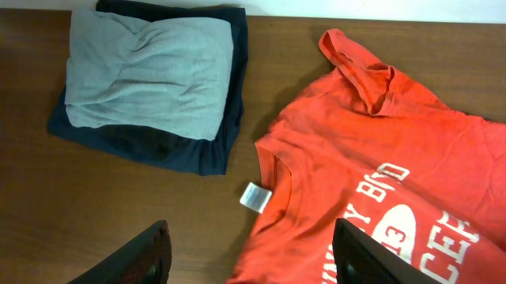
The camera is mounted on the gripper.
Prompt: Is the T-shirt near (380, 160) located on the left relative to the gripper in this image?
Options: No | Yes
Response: No

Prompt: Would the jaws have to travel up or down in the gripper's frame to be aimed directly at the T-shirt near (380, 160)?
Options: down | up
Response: down

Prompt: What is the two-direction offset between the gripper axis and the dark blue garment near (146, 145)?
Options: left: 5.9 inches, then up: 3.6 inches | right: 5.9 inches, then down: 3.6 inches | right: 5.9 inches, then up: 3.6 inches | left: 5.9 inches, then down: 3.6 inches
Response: left: 5.9 inches, then down: 3.6 inches

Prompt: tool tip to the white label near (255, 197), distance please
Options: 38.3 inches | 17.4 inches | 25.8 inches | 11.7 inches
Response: 11.7 inches

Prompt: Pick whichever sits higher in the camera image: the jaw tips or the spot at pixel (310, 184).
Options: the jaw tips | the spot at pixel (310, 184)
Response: the spot at pixel (310, 184)

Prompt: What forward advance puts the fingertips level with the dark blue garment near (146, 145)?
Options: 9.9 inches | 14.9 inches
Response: 9.9 inches

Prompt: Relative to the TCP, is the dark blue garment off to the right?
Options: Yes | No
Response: No

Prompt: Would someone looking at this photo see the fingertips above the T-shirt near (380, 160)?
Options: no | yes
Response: no

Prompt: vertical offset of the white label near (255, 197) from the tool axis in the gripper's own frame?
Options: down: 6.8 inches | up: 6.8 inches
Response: down: 6.8 inches

